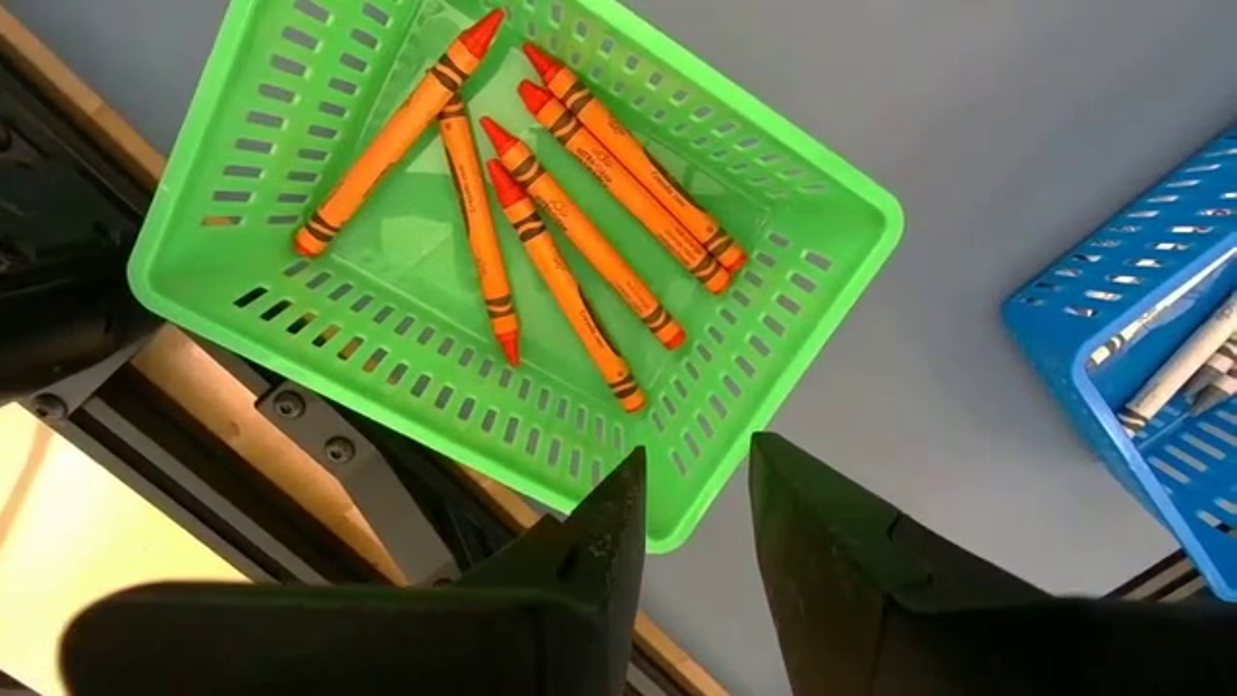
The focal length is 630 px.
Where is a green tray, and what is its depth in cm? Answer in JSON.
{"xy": [851, 215], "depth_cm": 16.0}
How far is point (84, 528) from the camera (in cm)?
22.7
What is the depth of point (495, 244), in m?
0.194
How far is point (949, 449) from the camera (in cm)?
24.4
